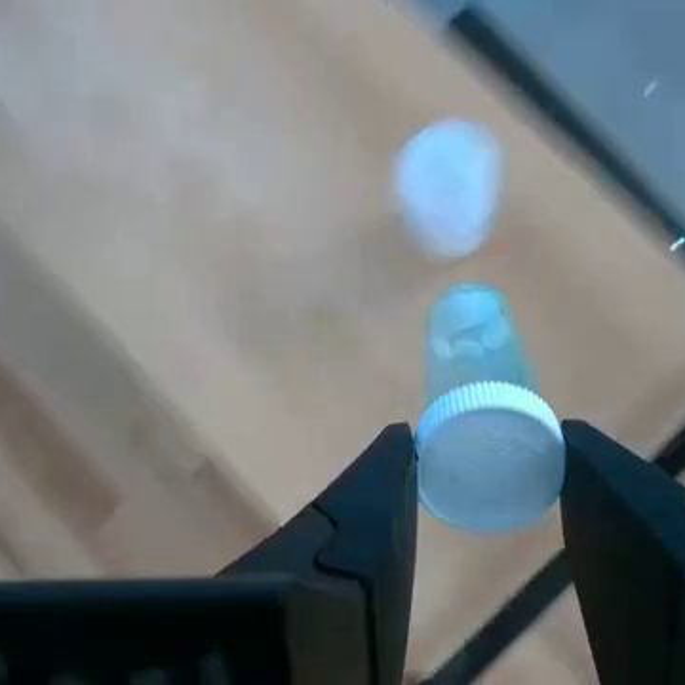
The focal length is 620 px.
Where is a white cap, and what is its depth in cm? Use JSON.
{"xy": [488, 436], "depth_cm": 9.6}
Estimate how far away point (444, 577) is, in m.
0.251
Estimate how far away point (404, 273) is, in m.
0.266
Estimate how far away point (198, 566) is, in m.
0.402
